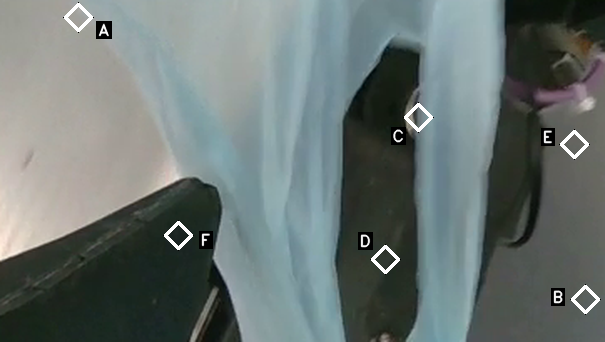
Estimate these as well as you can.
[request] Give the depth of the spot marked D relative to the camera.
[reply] 0.322 metres
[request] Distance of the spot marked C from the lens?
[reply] 0.313 metres
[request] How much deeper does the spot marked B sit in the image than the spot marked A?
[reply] 0.179 metres
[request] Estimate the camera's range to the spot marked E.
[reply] 0.393 metres
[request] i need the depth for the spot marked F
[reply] 0.135 metres
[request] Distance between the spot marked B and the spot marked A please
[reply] 0.325 metres
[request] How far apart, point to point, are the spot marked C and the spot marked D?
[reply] 0.064 metres
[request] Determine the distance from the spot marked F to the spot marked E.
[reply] 0.312 metres
